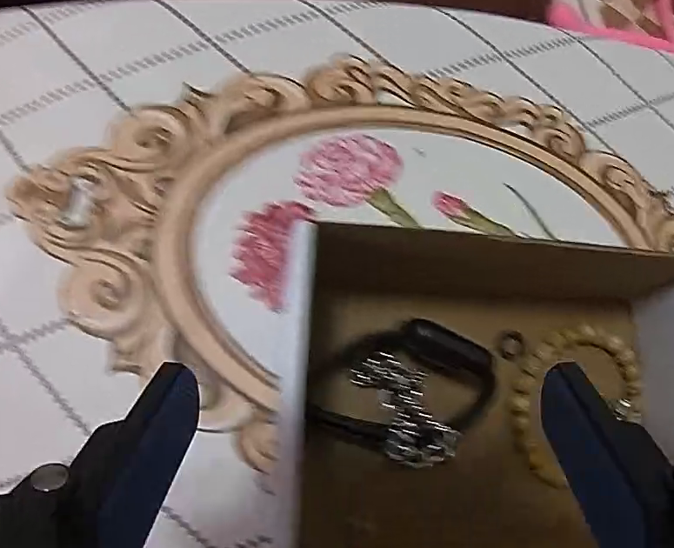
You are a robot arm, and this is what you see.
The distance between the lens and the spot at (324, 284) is 222 mm.
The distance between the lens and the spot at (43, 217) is 223 mm.
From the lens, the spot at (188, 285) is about 226 mm away.
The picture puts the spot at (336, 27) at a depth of 272 mm.
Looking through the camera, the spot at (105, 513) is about 74 mm away.
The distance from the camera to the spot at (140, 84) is 247 mm.
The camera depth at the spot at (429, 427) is 196 mm.
